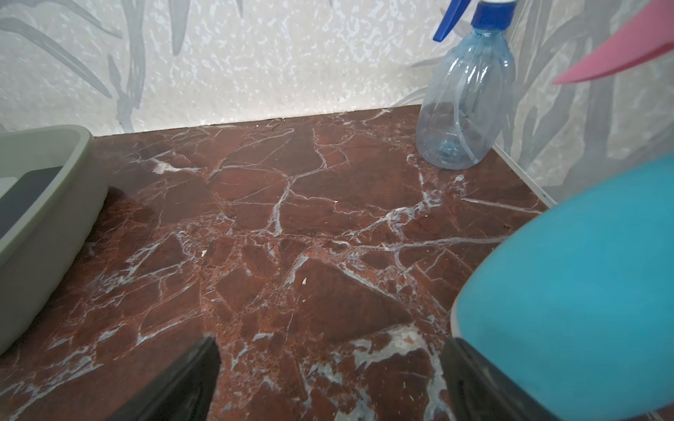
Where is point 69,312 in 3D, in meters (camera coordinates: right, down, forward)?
(-0.214, 0.077, 0.193)

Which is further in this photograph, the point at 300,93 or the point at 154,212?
the point at 300,93

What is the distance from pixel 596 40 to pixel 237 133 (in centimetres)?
44.0

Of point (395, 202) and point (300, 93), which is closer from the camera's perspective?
point (395, 202)

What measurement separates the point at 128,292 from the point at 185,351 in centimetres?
8.1

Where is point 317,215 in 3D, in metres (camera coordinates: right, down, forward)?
(-0.013, 0.004, 0.247)

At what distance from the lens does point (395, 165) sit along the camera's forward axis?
293 millimetres

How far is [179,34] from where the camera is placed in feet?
1.112

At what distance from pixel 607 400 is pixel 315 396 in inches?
5.52

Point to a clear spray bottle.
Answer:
(463,108)

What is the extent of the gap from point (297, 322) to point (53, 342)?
18.5cm

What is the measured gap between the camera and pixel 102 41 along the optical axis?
33.6 centimetres

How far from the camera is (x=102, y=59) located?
1.148 feet

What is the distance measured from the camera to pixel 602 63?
97 millimetres

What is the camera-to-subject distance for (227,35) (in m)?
0.344

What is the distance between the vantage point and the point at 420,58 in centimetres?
38.5

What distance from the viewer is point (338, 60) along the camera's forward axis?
378 millimetres

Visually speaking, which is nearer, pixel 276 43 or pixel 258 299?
pixel 258 299
